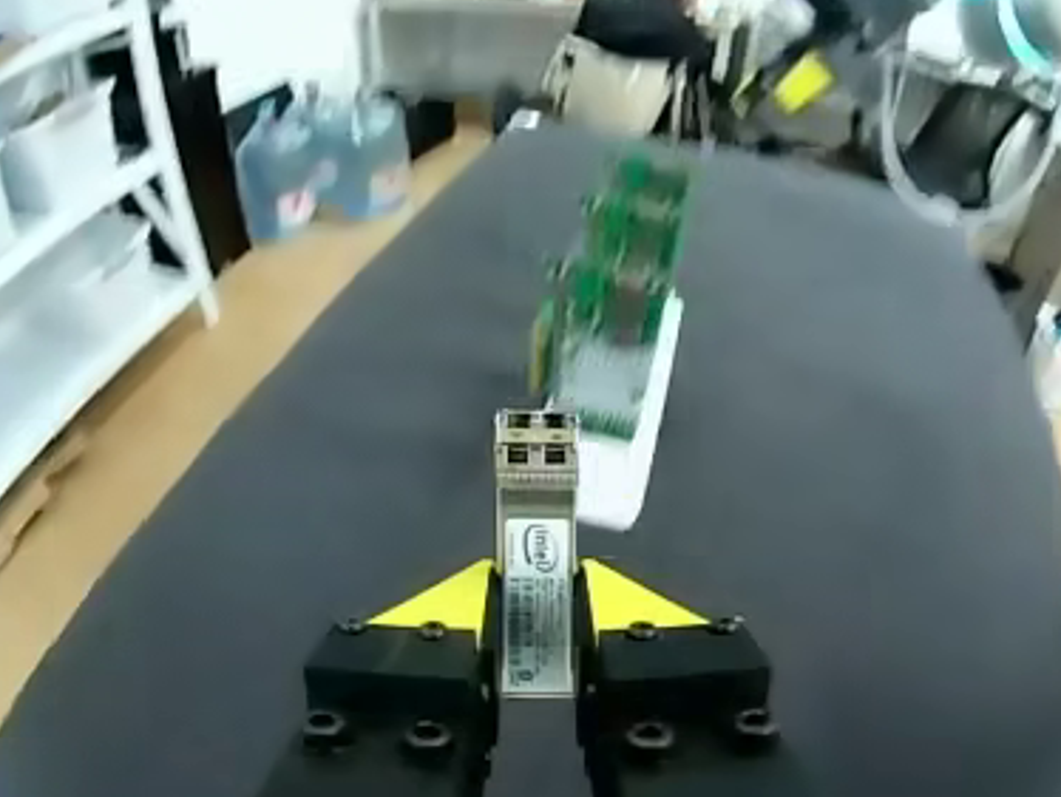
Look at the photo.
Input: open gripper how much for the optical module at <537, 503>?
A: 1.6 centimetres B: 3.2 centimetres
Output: A: 1.6 centimetres
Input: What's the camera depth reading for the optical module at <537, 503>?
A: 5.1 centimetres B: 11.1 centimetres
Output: B: 11.1 centimetres
